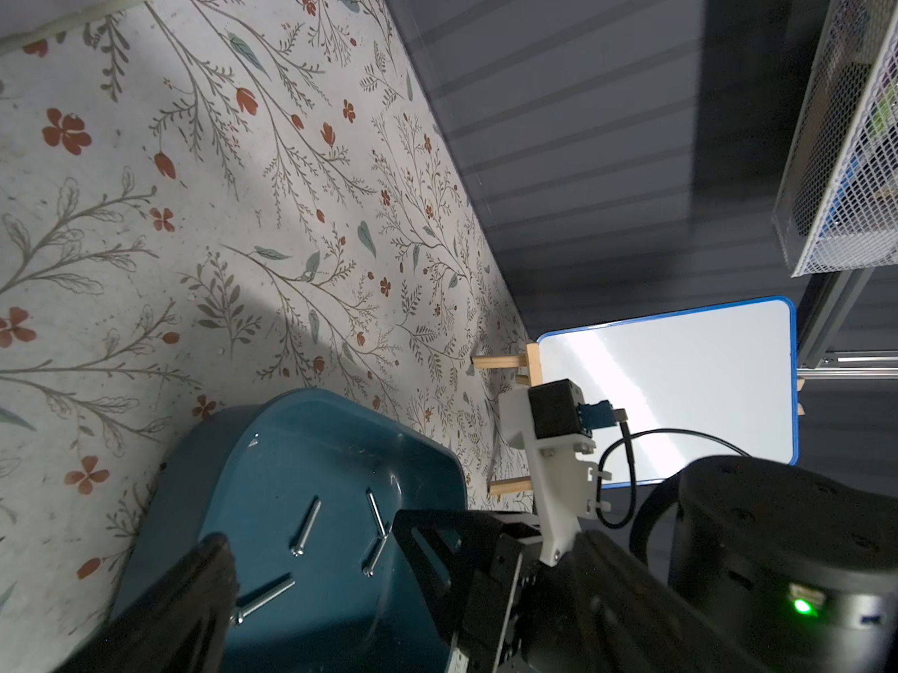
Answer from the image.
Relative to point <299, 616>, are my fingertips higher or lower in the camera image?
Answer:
higher
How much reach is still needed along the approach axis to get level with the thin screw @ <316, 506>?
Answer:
12 cm
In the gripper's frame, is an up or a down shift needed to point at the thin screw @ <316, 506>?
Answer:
down
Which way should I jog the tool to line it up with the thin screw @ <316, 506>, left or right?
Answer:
left
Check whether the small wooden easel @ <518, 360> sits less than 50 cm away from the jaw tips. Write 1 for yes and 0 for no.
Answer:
1
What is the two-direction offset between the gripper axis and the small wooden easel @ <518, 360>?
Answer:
right 16 cm and down 16 cm
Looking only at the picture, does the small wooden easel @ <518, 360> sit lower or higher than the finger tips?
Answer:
higher
